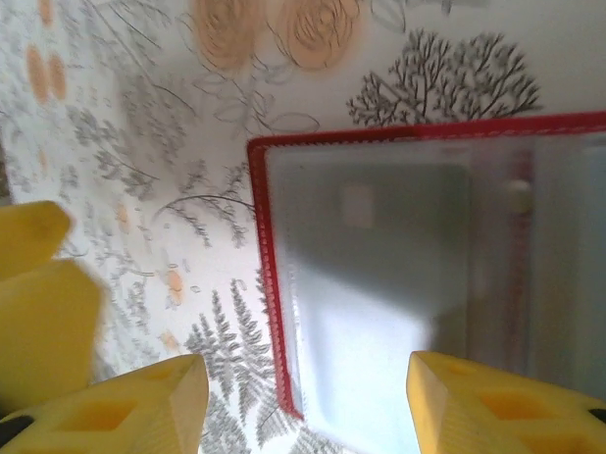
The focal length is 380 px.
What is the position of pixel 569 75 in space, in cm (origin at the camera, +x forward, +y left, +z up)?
(7.1, -5.0, 2.8)

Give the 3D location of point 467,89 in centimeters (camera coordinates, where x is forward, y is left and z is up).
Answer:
(8.3, -3.6, 3.0)

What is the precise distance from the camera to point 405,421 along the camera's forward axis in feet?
0.377

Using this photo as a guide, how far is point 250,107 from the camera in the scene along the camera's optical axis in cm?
13.0

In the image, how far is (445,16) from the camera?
0.271 ft

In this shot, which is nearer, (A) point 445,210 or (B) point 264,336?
(A) point 445,210

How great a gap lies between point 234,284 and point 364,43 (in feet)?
0.347

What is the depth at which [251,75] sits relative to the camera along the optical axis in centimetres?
12.6

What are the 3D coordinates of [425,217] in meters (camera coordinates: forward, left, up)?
(0.094, -0.030, 0.002)

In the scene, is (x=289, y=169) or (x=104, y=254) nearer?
(x=289, y=169)

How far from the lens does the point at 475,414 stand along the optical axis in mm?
63

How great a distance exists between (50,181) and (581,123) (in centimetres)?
34.8

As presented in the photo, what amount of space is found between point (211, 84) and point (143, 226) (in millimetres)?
99

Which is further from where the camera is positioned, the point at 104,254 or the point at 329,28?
the point at 104,254

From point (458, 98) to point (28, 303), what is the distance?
10.4 cm

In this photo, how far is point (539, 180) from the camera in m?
0.077

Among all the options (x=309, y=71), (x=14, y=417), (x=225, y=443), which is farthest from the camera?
(x=225, y=443)

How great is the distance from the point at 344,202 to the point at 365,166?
0.042 ft

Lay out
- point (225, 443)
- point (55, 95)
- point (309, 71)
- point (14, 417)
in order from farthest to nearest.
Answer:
point (55, 95) > point (225, 443) > point (309, 71) > point (14, 417)

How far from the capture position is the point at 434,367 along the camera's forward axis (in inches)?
3.14

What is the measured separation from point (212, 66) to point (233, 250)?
0.071 m

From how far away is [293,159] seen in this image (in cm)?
12.0

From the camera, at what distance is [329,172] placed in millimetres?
111
